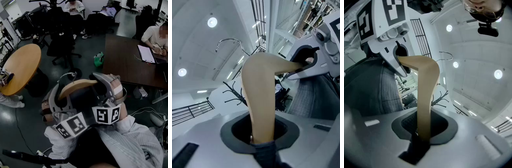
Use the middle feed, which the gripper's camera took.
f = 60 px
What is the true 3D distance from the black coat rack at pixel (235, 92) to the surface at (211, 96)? approximately 3.83 meters
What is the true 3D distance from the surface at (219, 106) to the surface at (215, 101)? approximately 0.41 meters
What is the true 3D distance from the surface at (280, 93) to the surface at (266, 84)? approximately 2.54 meters
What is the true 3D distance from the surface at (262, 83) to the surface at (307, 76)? approximately 0.12 meters
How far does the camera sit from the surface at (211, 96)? approximately 3.47 meters
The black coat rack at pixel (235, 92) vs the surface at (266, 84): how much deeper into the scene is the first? approximately 0.80 meters
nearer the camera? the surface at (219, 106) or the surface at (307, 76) the surface at (307, 76)
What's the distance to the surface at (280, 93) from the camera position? approximately 2.38 meters
